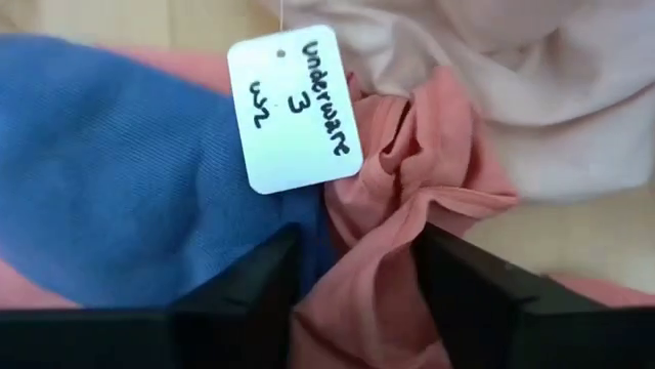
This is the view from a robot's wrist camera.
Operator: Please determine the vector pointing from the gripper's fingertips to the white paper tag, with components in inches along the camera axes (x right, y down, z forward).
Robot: -0.7, -1.2, -0.6
